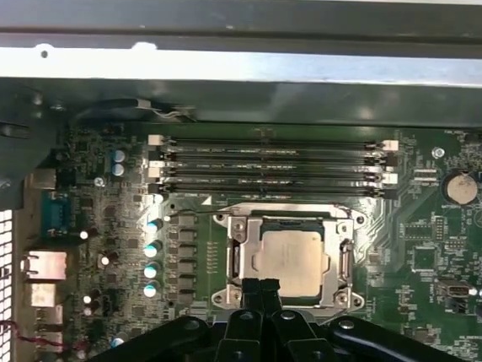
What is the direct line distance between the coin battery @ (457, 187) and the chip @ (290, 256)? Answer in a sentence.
The distance from the coin battery to the chip is 12.0 cm.
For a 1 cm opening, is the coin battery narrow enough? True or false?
false
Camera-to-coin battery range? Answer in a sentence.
In camera coordinates, the coin battery has a depth of 21.9 cm.
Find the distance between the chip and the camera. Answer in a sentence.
From where the picture was taken, the chip is about 21.7 cm away.
